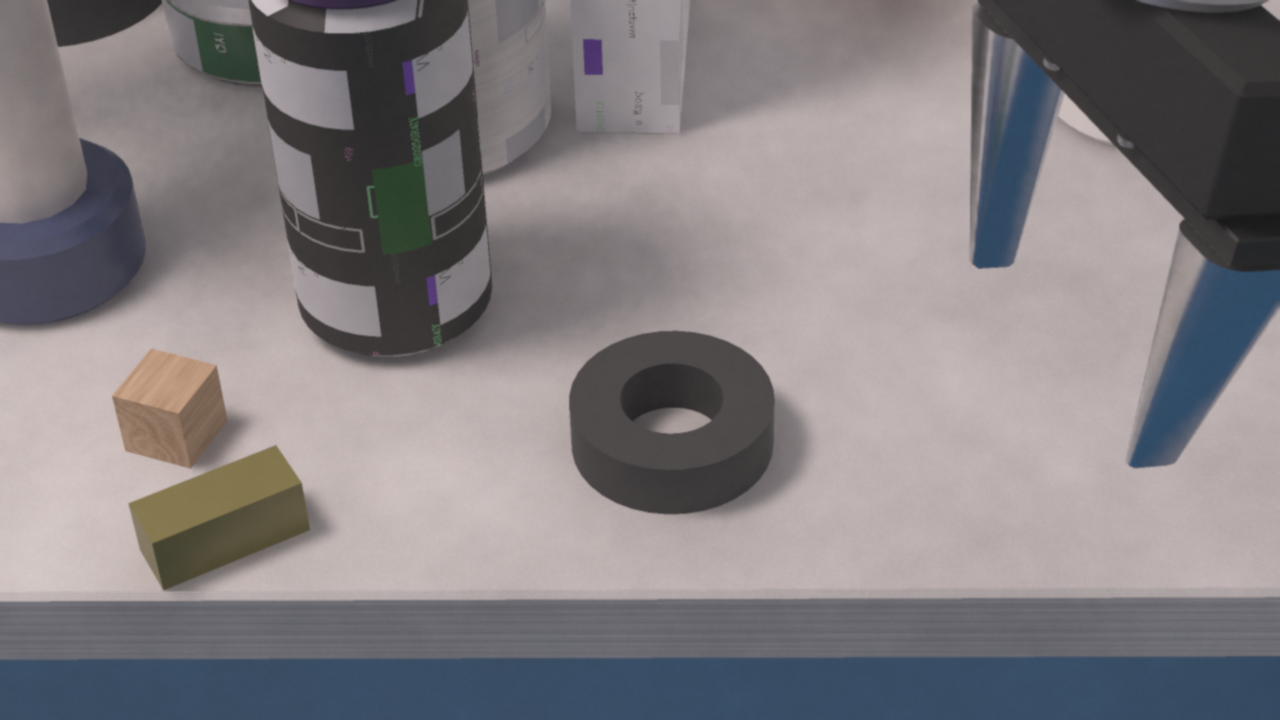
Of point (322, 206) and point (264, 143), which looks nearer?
point (322, 206)

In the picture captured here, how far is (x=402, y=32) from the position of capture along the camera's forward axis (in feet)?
2.089

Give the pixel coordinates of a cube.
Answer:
(170, 408)

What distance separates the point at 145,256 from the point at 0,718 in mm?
1005

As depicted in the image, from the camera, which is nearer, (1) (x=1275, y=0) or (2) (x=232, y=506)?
(2) (x=232, y=506)

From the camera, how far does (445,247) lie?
695mm

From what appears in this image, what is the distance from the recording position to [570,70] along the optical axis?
2.775 ft

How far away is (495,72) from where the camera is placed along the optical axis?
2.507ft

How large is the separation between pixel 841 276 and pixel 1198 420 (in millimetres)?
314

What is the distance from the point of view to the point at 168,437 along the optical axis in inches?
26.72

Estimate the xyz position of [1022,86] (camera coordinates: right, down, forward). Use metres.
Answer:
(0.085, -0.061, 0.486)

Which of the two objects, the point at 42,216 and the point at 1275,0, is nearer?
the point at 42,216

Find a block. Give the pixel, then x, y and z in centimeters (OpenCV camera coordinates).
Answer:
(219, 517), at (-12.3, 4.6, 64.1)

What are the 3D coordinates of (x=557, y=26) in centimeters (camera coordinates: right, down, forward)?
(-3.3, -13.2, 86.9)

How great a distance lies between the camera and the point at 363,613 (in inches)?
25.52

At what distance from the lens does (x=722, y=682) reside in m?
1.680

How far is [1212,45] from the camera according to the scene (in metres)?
0.402

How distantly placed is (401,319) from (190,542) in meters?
0.107

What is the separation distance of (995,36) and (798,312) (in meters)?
0.261
